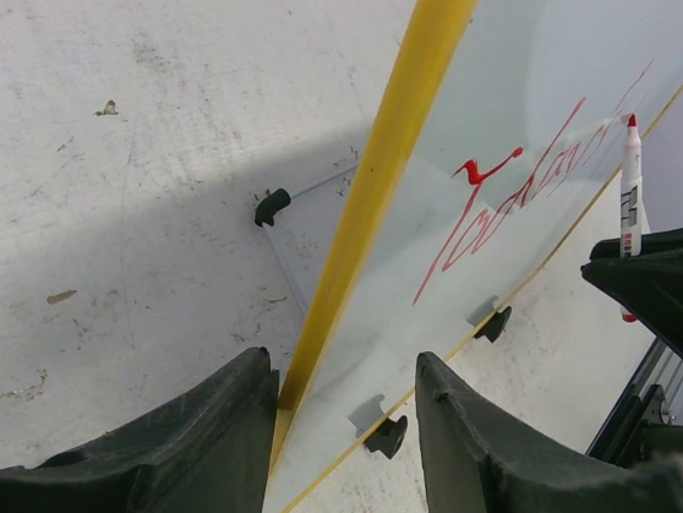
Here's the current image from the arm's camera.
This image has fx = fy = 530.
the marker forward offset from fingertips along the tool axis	139 millimetres.
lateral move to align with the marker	Right 145 millimetres.
